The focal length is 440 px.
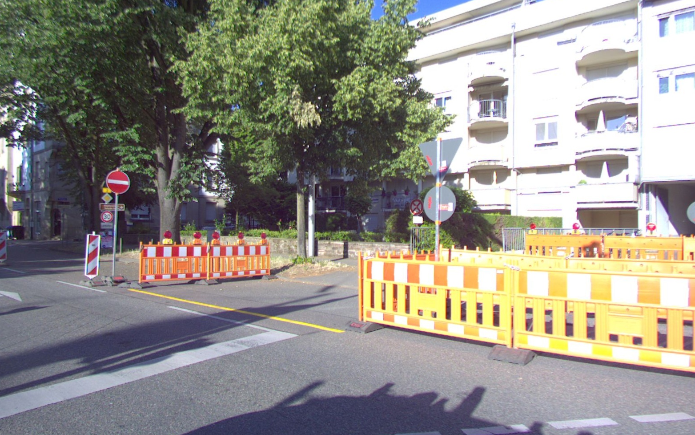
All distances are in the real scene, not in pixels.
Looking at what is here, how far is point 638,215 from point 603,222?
1.82m

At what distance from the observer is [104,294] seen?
9731mm

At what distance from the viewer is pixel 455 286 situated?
5729 mm

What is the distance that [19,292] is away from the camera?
9.84 metres

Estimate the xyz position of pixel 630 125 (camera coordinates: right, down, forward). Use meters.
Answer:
(15.06, -4.75, 24.33)

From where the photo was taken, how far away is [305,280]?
12.9m

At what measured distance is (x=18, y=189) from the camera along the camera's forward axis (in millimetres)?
47319

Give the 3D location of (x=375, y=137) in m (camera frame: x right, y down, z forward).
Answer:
(0.91, -2.52, 14.44)

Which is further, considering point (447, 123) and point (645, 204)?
point (645, 204)

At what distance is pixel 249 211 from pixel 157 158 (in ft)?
54.2

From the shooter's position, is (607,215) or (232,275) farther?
(607,215)

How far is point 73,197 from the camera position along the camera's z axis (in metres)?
34.3

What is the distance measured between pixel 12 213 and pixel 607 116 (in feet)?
173

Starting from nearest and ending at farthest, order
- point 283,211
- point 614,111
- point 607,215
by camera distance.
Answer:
point 614,111 < point 607,215 < point 283,211

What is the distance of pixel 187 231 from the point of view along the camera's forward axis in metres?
30.9

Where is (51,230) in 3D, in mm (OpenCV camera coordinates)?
(-28795, 1208, 42035)

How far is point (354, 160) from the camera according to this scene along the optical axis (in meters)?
15.3

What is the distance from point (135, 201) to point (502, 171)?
2775 cm

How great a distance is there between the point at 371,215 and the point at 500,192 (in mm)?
10952

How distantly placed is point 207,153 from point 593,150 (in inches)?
767

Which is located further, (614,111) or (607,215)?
(607,215)

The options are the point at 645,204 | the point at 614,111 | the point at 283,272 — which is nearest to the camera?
the point at 283,272

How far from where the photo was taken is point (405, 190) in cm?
3325
